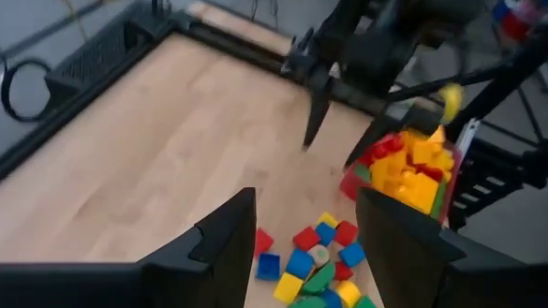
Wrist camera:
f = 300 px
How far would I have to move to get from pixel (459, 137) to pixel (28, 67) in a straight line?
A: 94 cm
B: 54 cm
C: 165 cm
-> C
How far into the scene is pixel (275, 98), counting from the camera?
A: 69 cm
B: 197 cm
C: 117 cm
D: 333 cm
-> A
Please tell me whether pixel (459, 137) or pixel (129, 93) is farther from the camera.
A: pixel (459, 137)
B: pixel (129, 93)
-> A
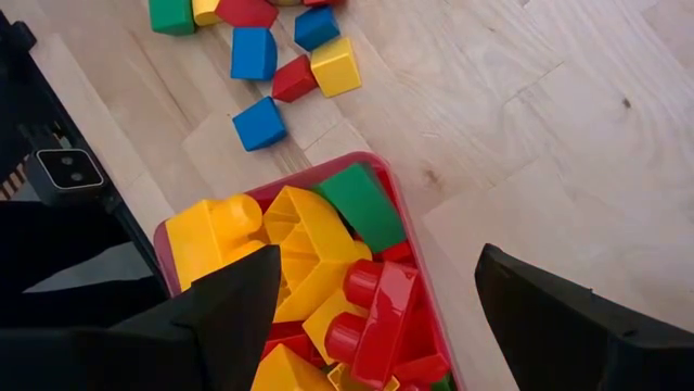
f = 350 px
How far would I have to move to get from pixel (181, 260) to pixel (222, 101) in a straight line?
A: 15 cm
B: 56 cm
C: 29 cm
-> A
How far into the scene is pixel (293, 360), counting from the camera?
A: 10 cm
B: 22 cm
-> B
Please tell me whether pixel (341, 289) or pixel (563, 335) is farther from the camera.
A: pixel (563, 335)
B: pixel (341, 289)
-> B
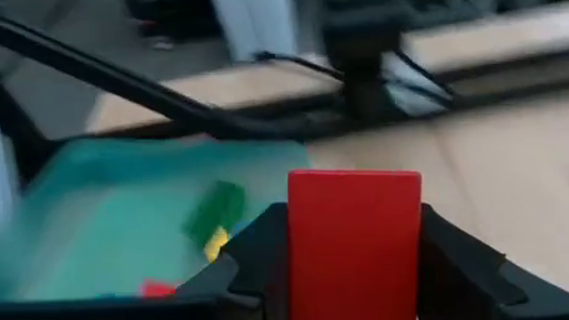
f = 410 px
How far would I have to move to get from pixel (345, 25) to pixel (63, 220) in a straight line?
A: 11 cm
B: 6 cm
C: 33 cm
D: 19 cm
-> C
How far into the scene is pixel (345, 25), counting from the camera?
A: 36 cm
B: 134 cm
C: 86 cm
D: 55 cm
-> A
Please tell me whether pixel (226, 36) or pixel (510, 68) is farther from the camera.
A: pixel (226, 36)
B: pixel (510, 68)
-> A
